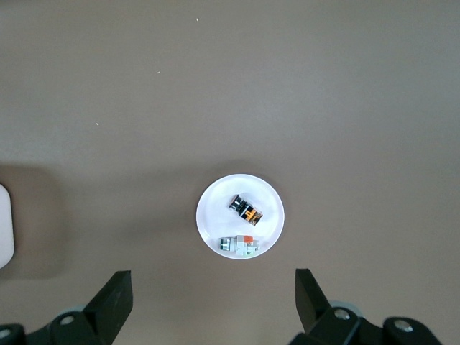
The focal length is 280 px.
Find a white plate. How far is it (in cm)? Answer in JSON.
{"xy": [218, 222], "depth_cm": 60.5}
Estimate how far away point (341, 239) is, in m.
0.61
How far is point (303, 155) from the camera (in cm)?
59.1
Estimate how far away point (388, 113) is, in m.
0.58
